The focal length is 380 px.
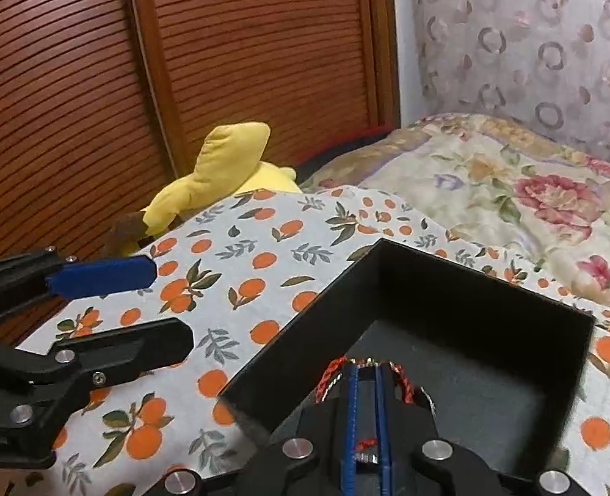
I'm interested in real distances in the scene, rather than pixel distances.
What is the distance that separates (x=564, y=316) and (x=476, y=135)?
3.632 feet

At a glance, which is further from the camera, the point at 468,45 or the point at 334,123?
the point at 468,45

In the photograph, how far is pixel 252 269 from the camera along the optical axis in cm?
31.1

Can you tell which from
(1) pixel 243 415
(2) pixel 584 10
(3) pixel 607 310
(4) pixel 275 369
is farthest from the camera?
(2) pixel 584 10

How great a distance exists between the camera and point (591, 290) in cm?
54.5

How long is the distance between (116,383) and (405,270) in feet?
0.525

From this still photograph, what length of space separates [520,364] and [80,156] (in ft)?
2.707

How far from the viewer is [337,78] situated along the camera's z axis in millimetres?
1067

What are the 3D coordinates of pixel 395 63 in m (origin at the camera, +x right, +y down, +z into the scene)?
(0.444, -0.992, 1.789)

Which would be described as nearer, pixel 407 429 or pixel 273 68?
pixel 407 429

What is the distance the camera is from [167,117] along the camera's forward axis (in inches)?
29.60

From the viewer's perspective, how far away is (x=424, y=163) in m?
0.971

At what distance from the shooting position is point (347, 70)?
108.2cm

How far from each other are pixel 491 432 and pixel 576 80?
6.269 feet

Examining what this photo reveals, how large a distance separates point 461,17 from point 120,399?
2.134 meters

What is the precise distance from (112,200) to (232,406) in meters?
0.762

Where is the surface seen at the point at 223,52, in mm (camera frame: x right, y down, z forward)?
(-205, -459, 789)

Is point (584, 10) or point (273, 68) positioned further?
point (584, 10)

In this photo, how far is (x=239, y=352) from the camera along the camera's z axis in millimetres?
242

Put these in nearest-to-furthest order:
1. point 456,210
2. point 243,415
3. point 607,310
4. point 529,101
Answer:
point 243,415 < point 607,310 < point 456,210 < point 529,101

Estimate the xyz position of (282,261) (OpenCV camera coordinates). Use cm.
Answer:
(-1.9, 1.1, 31.4)

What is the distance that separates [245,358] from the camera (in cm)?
23.7

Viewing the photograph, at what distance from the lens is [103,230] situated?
30.28 inches
